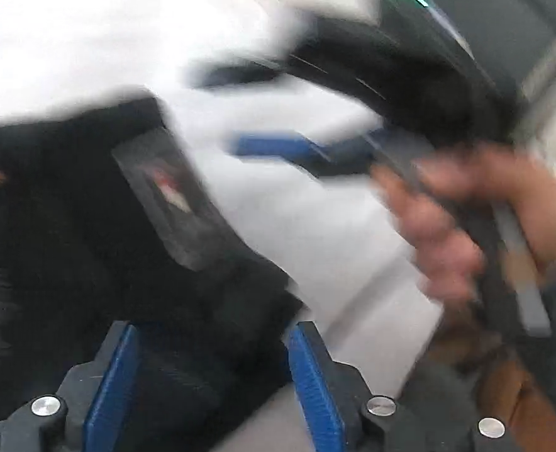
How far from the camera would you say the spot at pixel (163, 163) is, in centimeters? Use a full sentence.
Looking through the camera, the spot at pixel (163, 163) is about 25.2 centimeters away.
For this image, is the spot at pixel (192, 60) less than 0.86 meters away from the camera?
Yes.
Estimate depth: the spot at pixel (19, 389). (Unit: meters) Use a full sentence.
Seen from the camera, the spot at pixel (19, 389) lies at a depth of 0.165 meters.
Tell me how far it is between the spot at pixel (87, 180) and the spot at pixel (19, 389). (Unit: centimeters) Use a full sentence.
The segment joining the spot at pixel (87, 180) and the spot at pixel (19, 389) has a length of 13.4 centimeters.
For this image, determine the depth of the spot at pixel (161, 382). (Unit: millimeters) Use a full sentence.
The range from the camera to the spot at pixel (161, 382) is 210 millimeters.
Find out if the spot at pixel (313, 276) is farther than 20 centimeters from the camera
Yes.
